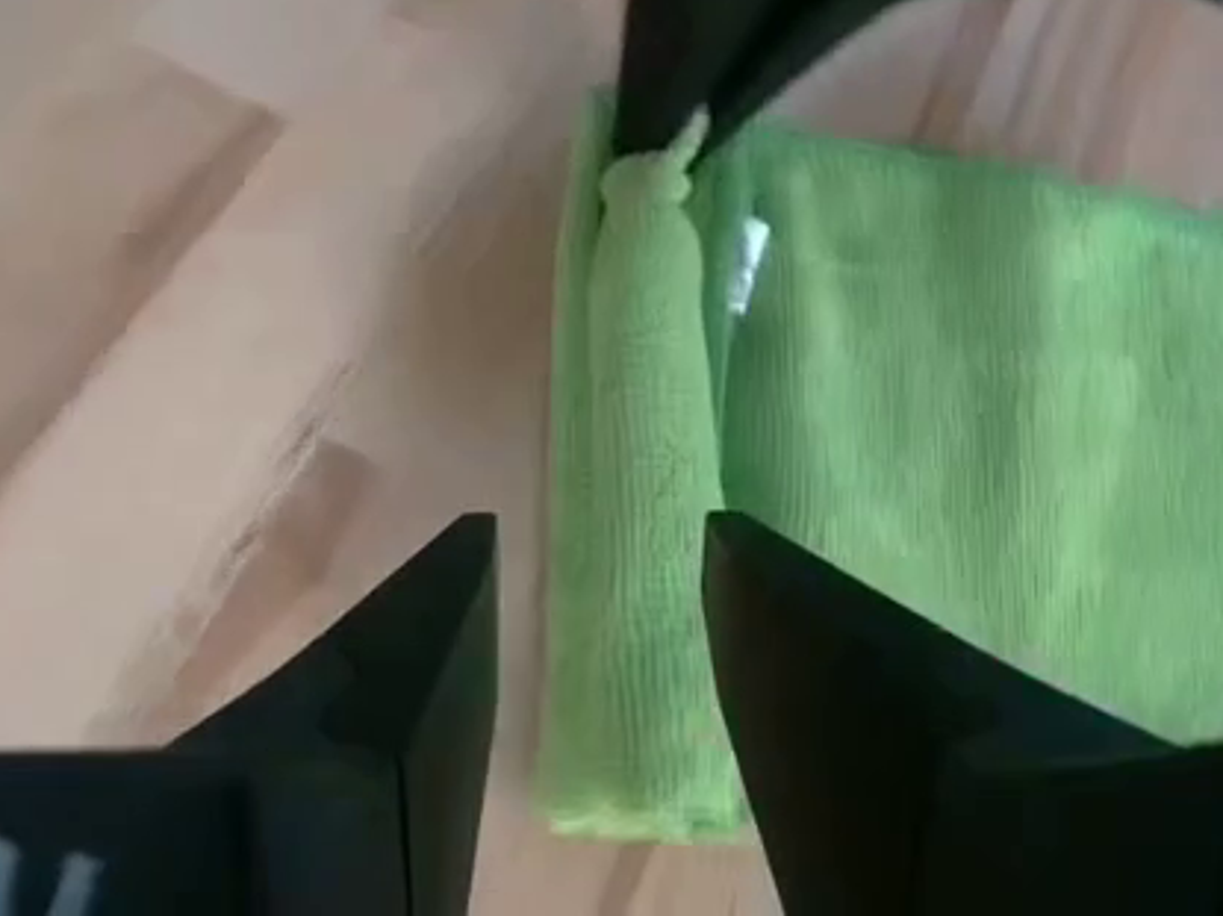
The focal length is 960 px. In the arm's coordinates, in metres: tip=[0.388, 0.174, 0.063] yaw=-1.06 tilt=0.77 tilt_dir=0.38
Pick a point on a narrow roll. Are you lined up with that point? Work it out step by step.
Narrow roll: at (638, 446)
Where the gripper would land if it went straight down: (520, 643)
Gap right in the picture ~ 0.021 m
Gap up in the picture ~ 0.036 m
Picture right, in the arm's axes = (cos(yaw), sin(yaw)) = (cos(-1.06), sin(-1.06)) = (0.489, -0.872)
Picture up, in the arm's axes = (-sin(yaw), cos(yaw)) = (0.872, 0.489)
Move = gap right * picture right + gap up * picture up = 0.021 * (0.489, -0.872) + 0.036 * (0.872, 0.489) = (0.042, -0.001) m
Target = tip + move = (0.388, 0.174) + (0.042, -0.001) = (0.430, 0.173) m
Length of the move = sqrt(0.042**2 + (-0.001)**2) = 0.042 m
Lined up (within 0.02 m)? 0.042 >= 0.02, so no
